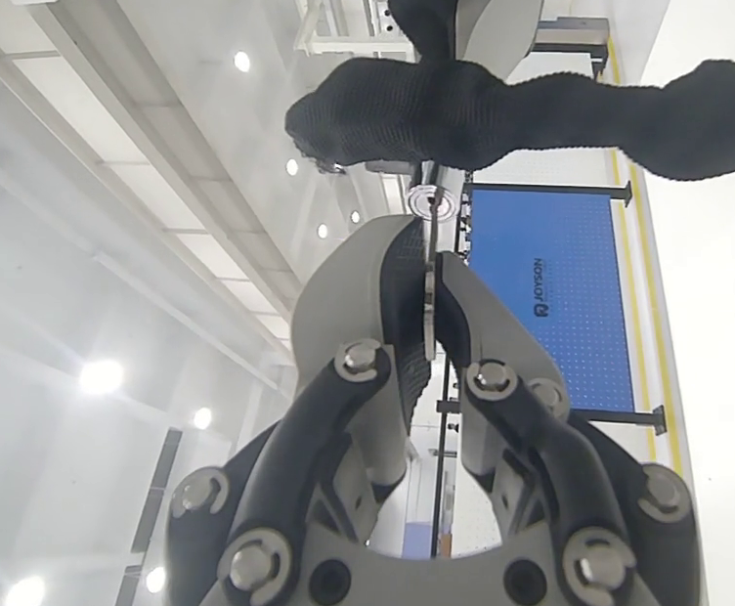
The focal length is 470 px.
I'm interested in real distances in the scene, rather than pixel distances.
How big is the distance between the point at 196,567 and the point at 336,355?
0.130 feet

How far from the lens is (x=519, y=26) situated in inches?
5.51

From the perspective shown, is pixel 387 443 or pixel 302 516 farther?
pixel 387 443

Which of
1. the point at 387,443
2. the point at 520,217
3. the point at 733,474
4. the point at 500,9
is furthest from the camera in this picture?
the point at 520,217

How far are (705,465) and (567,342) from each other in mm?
2298

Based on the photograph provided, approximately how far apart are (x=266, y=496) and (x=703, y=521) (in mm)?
526

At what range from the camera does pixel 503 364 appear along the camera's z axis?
8.9 centimetres

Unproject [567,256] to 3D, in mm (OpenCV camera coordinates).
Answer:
(1242, -281, 2767)

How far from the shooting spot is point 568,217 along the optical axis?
2.85 m

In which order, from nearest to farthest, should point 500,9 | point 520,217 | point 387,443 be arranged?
point 387,443, point 500,9, point 520,217

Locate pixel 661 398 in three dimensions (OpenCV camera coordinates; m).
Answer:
(1.529, 0.509, 2.304)

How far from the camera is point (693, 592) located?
2.34 inches

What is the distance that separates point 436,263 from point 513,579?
0.07 m

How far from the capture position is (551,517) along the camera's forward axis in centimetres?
6.8

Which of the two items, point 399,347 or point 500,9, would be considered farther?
point 500,9

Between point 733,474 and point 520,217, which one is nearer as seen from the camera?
point 733,474

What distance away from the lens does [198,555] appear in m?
0.07

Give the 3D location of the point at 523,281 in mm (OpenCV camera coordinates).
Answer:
(941, -127, 2740)

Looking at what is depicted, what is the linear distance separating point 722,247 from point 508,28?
402 millimetres

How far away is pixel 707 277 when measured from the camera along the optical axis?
0.43 metres

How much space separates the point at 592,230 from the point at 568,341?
77.7 cm

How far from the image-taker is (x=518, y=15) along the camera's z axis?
13.5 centimetres

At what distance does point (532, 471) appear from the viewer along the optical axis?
0.08m
